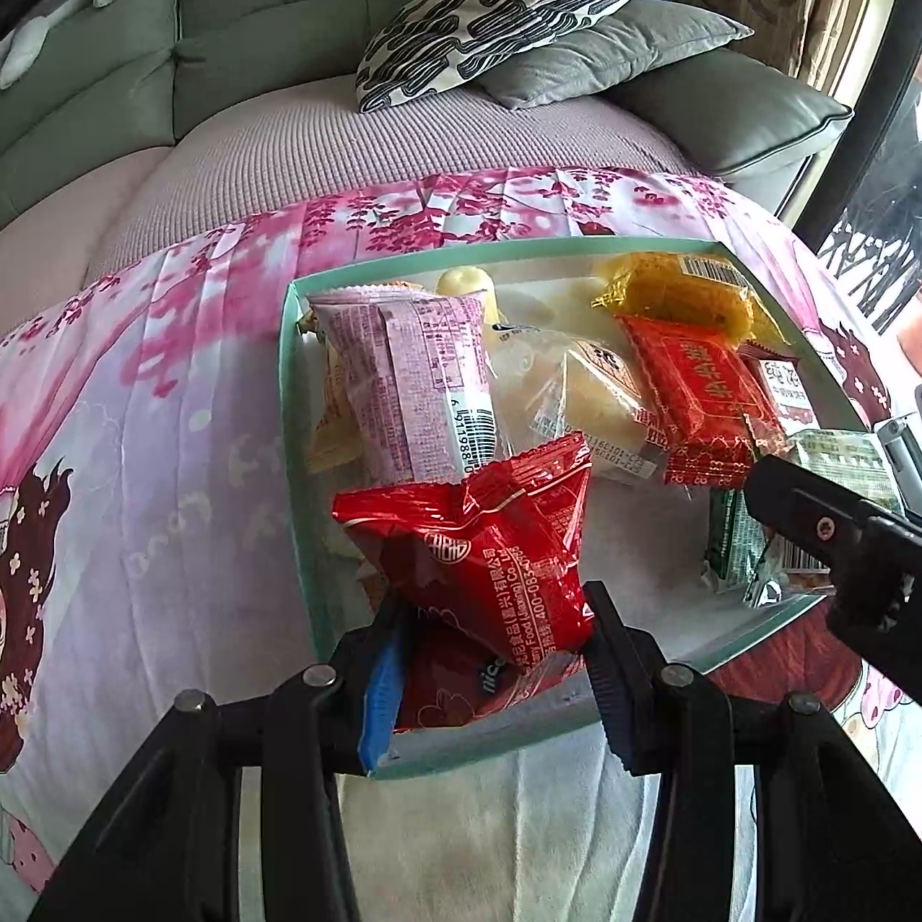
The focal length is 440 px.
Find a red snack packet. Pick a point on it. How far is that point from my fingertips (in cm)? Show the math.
Where the fingertips would meet: pixel (492, 595), depth ≈ 13.1 cm
Red snack packet: pixel (484, 551), depth ≈ 9.0 cm
Forward = object depth − fingertip depth = 9.0 − 13.1 = -4.1 cm
Right of the fingertips ≈ -0.1 cm
Down from the fingertips ≈ -2.0 cm
Total distance = √(forward² + right² + down²) = √((-4.1)² + (-0.1)² + (-2.0)²) = 4.6 cm
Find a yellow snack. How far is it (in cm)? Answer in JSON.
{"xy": [705, 291], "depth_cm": 19.8}
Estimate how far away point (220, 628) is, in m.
0.151
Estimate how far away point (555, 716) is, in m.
0.146
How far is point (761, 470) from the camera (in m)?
0.104
